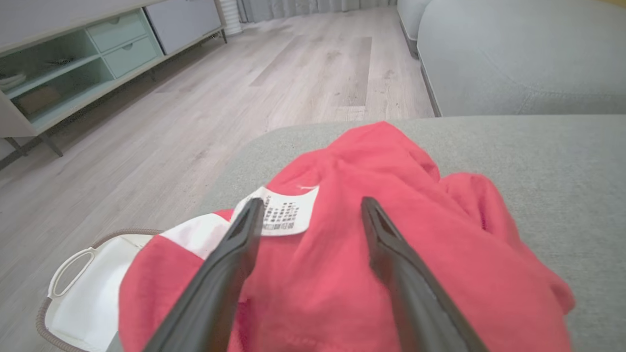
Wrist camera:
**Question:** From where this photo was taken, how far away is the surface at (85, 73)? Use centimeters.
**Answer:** 142.5 centimeters

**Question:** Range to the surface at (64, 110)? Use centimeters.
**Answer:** 117.4 centimeters

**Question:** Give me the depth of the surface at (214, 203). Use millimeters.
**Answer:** 264 millimeters

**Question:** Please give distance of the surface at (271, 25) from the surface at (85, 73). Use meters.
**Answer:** 2.037 meters

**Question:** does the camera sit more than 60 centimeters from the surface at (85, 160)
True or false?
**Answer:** true

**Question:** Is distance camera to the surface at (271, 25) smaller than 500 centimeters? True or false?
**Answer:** true

